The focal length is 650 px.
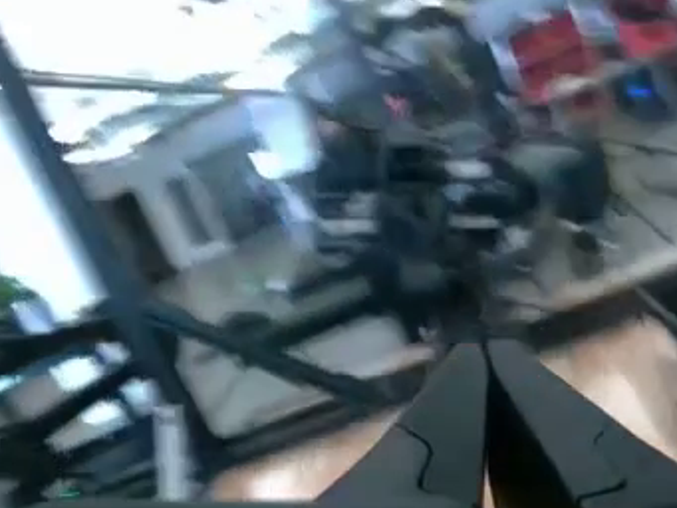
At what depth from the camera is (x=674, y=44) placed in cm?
436.8

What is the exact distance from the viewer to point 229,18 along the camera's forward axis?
4135mm

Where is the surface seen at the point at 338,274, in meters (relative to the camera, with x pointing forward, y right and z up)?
(1.348, 0.005, -0.044)

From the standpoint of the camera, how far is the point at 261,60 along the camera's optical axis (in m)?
4.17

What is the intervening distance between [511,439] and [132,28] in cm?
446.2

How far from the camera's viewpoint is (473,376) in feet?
0.28

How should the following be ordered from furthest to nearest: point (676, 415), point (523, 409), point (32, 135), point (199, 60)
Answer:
point (199, 60), point (32, 135), point (676, 415), point (523, 409)

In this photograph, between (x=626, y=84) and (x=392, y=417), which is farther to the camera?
(x=626, y=84)

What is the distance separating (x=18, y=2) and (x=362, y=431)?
4.11 m

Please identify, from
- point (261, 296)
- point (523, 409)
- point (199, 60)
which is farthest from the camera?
point (199, 60)

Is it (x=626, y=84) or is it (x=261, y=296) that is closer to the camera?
(x=261, y=296)

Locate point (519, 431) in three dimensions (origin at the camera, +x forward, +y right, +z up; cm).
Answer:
(7.6, 2.2, -2.2)

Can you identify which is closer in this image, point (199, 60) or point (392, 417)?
point (392, 417)

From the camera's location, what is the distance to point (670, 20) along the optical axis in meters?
4.35

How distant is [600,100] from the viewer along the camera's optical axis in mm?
4523

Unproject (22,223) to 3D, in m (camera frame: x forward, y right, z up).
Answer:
(3.734, -1.695, 0.166)

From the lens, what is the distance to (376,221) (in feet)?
1.97

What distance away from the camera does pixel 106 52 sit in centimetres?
413.9

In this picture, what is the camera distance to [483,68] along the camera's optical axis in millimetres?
1640

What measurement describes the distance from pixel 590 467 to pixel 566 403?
0.053 feet

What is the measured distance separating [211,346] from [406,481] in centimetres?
77.5

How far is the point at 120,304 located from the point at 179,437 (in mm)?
175

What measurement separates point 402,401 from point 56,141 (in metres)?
0.49
